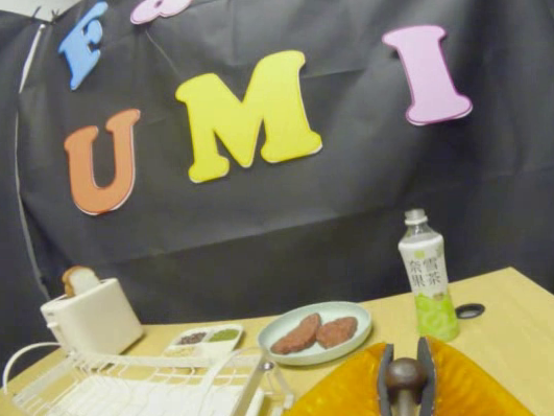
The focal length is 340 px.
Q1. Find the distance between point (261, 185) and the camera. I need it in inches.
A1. Point (261, 185) sits about 29.7 inches away.

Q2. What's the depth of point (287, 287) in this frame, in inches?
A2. That's 29.5 inches.

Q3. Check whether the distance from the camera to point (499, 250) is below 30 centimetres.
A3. No

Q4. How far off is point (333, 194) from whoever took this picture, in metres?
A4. Maybe 0.717 metres.

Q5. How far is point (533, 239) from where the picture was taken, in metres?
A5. About 0.609 metres from the camera.

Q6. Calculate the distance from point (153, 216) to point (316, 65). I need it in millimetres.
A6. Estimated: 572 millimetres.

